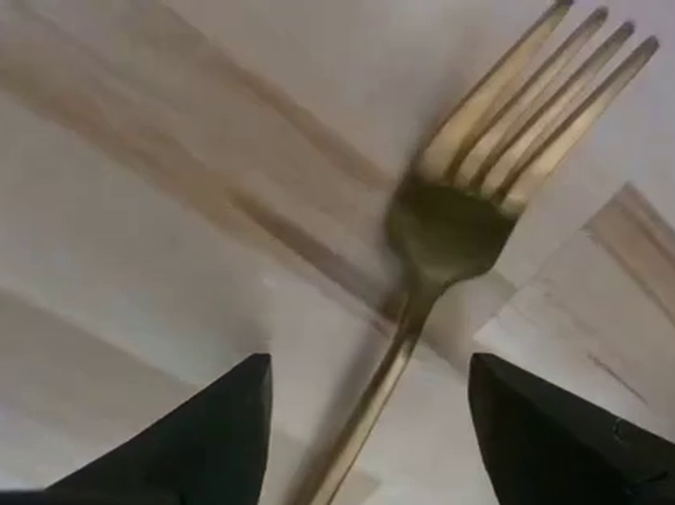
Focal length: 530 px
### vertical distance from gripper axis to the gold fork located at [443, 231] (end-effector frame)?
3.1 cm up.

### In the photo, does the gold fork located at [443, 231] appear to the left of the hand?
No.

